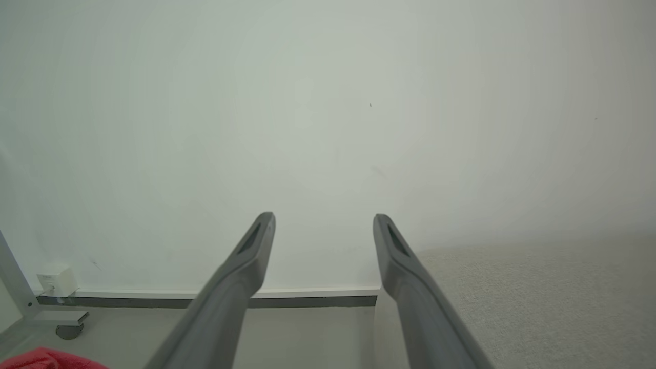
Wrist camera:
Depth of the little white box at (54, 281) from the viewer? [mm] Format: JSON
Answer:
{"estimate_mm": 749}
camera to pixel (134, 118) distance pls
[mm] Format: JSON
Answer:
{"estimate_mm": 613}
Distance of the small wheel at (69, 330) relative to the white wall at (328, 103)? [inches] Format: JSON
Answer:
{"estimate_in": 39}
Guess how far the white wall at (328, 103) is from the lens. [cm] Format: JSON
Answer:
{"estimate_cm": 58}
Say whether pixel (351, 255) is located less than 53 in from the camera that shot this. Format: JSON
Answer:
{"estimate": true}
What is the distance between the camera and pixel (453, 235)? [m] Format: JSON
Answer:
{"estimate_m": 0.69}
